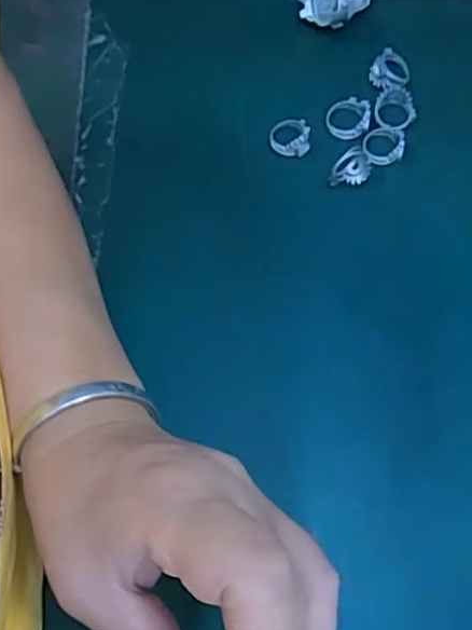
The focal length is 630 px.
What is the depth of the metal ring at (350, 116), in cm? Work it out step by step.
Edges: (325, 119), (371, 119)
Actual size ≈ 2.5 cm
Size in pixels = 371 − 325 = 46 px
Depth = focal length × actual size ÷ size in pixels = 630 × 2.5 ÷ 46 = 34.2 cm
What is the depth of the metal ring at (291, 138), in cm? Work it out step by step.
Edges: (268, 138), (310, 138)
Actual size ≈ 2.2 cm
Size in pixels = 310 − 268 = 42 px
Depth = focal length × actual size ÷ size in pixels = 630 × 2.2 ÷ 42 = 33.0 cm
